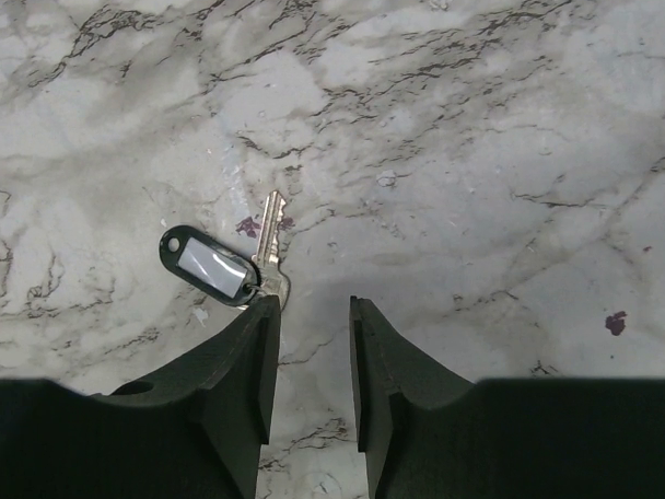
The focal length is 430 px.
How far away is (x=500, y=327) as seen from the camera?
17.2 centimetres

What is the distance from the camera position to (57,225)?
198mm

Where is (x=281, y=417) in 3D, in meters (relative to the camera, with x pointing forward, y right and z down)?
(0.192, -0.023, 0.076)

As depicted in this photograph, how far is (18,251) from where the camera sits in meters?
0.203

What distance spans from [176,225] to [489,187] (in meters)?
0.131

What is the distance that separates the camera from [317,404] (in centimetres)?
18.9

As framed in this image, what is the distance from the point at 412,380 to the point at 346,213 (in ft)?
0.344

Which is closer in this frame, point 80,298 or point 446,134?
point 446,134

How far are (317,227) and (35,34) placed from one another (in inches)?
5.96

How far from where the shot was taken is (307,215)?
179mm

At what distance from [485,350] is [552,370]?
1.09 inches

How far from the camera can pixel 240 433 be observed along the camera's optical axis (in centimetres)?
9.8

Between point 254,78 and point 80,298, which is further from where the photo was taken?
point 80,298

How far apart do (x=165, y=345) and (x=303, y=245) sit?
8.1cm

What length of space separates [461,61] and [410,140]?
0.112 ft

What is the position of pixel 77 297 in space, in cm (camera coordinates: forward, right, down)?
(20.1, -12.1, 2.3)

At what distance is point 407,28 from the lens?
163 millimetres

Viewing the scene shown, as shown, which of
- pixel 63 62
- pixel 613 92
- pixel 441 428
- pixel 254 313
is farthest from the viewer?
pixel 63 62

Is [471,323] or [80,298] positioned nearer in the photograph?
[471,323]

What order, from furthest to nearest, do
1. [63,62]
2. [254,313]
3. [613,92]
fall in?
[63,62] > [613,92] > [254,313]

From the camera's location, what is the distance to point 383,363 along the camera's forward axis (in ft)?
0.292

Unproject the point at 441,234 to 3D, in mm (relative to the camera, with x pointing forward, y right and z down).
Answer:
(171, 43, -6)

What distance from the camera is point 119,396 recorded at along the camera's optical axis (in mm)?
71
